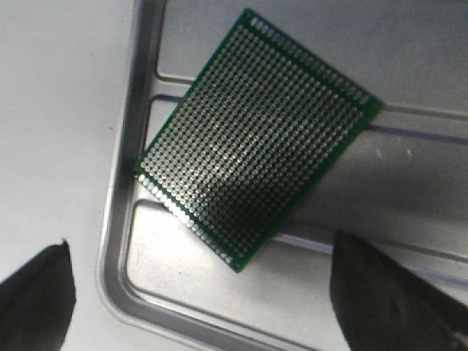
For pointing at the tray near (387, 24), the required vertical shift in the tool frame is up.
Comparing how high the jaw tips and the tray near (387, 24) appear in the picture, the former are lower.
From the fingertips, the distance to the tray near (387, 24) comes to 10.1 centimetres.
